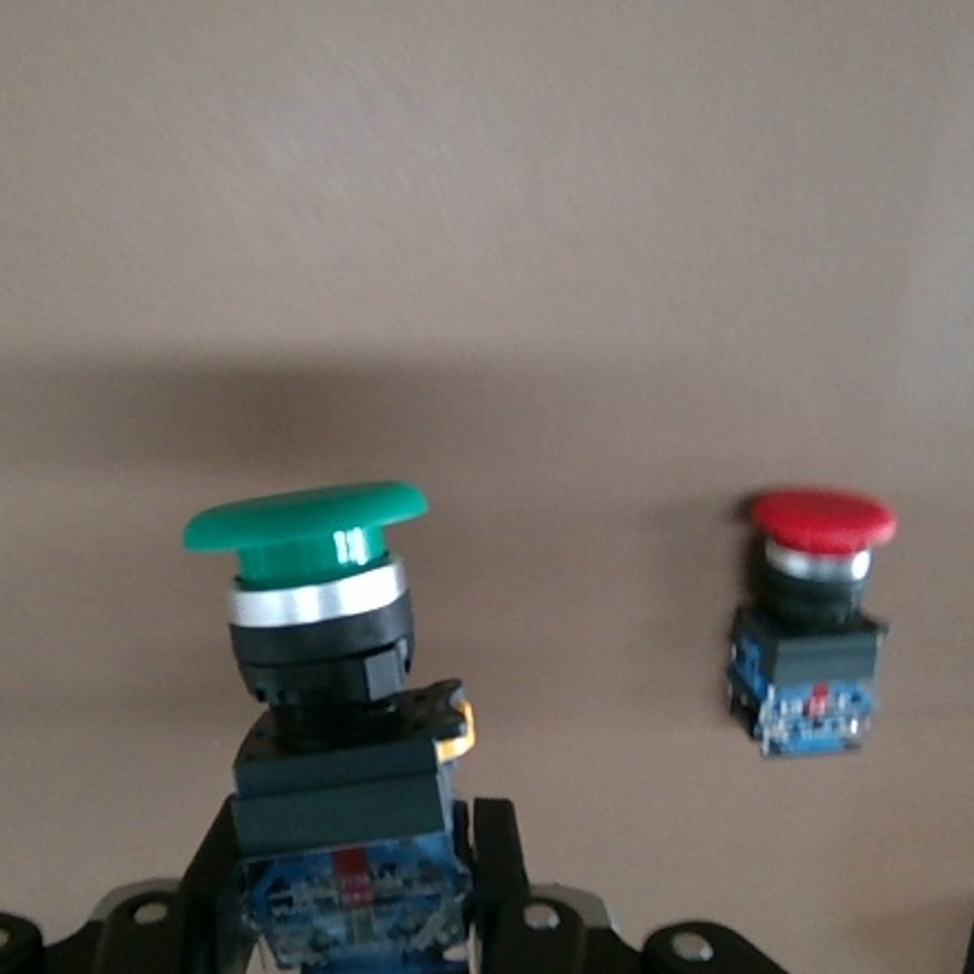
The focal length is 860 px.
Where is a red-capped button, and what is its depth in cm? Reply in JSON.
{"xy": [808, 521], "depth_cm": 25.0}
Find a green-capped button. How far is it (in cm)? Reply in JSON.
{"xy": [314, 534], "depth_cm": 12.9}
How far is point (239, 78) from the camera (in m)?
0.226
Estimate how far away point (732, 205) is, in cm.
24.5
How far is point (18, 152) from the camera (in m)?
0.226
